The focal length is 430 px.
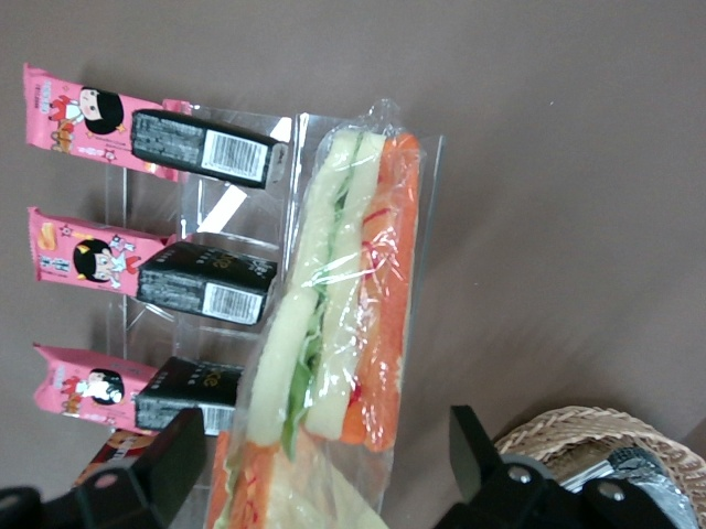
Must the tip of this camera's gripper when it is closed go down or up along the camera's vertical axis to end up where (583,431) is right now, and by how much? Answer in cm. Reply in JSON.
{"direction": "down", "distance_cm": 9.1}

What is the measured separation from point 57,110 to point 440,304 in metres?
0.335

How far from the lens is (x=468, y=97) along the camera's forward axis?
352 mm

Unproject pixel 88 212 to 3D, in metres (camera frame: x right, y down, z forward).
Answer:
(-0.240, -0.047, 0.375)

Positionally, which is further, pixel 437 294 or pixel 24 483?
pixel 24 483

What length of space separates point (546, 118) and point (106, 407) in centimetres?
43.8

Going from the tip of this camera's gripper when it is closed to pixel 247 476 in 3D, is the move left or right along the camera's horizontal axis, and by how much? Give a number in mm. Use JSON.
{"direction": "left", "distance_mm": 29}

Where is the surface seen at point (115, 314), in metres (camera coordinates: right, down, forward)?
(-0.229, 0.047, 0.398)

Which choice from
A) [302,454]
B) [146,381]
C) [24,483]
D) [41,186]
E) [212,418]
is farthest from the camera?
[24,483]

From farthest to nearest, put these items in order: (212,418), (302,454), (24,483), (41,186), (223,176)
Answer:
(24,483)
(41,186)
(212,418)
(223,176)
(302,454)

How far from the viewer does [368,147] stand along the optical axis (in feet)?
0.652

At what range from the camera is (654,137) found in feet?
1.178

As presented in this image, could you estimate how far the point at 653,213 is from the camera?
37.5cm

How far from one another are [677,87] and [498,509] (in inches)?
16.02

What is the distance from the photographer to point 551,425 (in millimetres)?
391

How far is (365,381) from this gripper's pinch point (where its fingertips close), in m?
0.020

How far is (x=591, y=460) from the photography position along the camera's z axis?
36.7 cm

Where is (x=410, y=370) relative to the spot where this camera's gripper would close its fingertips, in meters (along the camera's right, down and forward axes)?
(0.061, 0.049, 0.257)

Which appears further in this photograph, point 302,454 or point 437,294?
point 437,294

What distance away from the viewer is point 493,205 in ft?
1.225

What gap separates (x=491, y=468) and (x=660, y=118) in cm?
37.9

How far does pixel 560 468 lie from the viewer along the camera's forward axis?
15.75 inches

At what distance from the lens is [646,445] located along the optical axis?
35.7 cm

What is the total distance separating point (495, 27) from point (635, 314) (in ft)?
0.947

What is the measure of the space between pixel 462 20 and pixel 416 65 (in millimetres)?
50

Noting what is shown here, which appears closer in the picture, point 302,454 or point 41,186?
point 302,454

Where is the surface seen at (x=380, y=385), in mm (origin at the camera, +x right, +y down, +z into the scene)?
(8, 42, 148)
